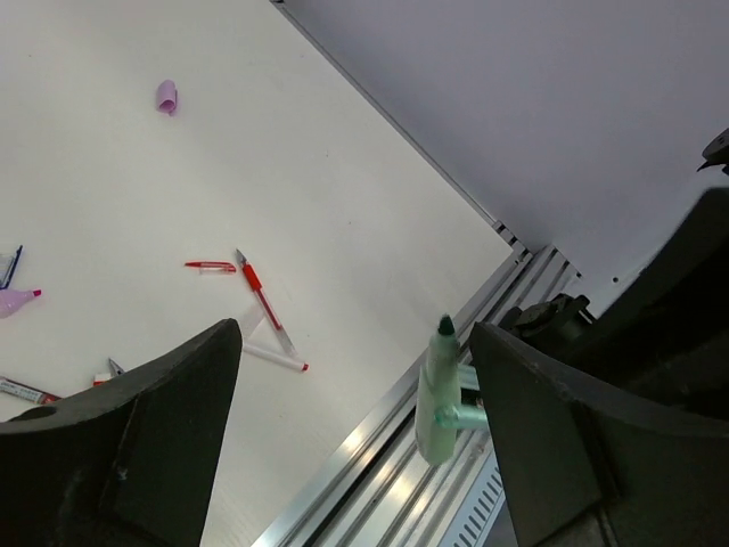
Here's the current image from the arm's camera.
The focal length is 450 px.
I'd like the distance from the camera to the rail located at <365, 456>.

0.44 m.

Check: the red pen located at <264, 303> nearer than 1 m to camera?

Yes.

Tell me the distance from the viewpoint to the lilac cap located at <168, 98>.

0.54 m.

